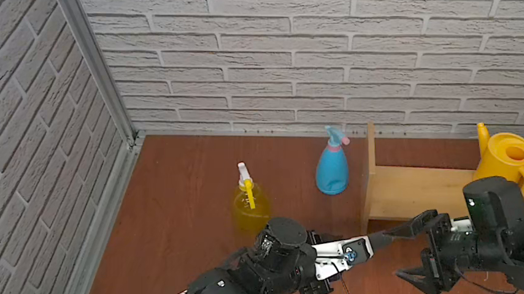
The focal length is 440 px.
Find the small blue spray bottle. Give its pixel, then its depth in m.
(331, 173), 1.054 m
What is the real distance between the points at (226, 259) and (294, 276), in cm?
10.6
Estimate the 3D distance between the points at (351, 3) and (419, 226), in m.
0.56
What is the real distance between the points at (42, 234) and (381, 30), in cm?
84.0
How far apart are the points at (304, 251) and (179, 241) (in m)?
0.55
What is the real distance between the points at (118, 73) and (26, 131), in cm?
34.1
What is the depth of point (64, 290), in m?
0.98
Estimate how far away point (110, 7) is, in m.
0.98
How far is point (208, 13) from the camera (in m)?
0.99
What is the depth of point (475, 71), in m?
1.11
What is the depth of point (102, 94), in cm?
111.4
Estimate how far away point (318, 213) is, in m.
1.07
